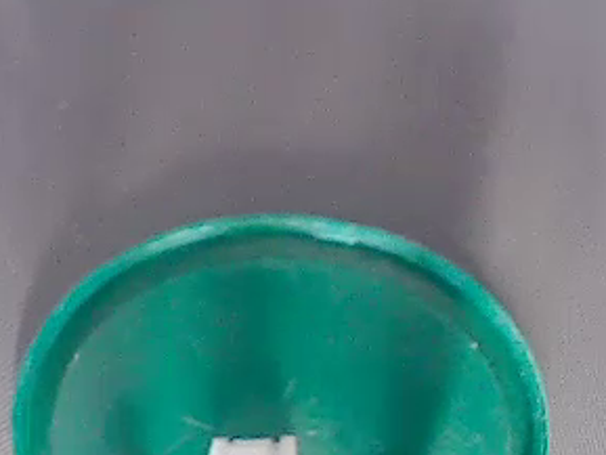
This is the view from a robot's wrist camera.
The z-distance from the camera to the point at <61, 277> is 84mm.
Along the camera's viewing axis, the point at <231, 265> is 81mm out.
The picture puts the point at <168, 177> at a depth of 84mm.
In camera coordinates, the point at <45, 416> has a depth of 80mm.
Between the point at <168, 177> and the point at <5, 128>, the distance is 30mm.
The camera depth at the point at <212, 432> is 81mm.
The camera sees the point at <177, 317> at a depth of 81mm.
